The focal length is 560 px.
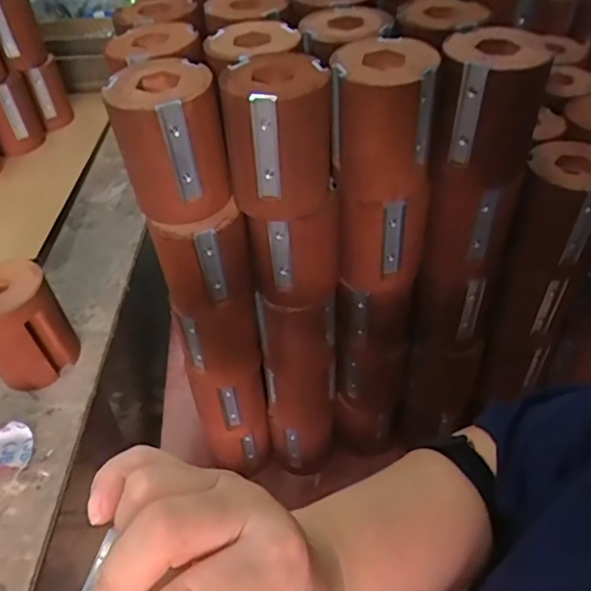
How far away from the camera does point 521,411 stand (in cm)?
33.6

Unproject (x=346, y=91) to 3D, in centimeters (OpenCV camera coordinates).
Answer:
(3.6, -14.4, 39.7)

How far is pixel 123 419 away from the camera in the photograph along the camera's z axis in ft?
4.138

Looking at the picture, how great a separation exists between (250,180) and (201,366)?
0.714 ft

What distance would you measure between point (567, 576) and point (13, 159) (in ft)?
2.864

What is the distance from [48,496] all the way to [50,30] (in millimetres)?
1067

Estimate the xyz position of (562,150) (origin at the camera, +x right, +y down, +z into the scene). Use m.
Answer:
(0.233, -0.127, 0.492)

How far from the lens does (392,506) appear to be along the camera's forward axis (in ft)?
0.960

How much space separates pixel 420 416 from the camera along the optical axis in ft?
2.318

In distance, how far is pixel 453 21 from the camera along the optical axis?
43.7cm

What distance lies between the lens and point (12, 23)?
791 millimetres

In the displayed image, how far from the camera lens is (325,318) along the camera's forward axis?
546 millimetres

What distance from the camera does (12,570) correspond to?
1.367 ft

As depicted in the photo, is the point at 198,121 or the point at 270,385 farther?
the point at 270,385

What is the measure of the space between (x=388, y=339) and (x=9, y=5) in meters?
0.696

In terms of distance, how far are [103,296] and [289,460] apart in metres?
0.301

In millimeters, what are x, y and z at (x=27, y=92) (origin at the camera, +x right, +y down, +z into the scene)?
(-403, -305, 845)

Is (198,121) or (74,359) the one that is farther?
(74,359)

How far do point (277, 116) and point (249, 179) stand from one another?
0.208 feet

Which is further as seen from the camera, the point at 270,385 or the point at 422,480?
the point at 270,385

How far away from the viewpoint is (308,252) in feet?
1.549

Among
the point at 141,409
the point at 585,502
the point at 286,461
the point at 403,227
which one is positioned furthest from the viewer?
the point at 141,409

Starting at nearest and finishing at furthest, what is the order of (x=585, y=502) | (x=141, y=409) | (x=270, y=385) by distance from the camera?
(x=585, y=502) < (x=270, y=385) < (x=141, y=409)
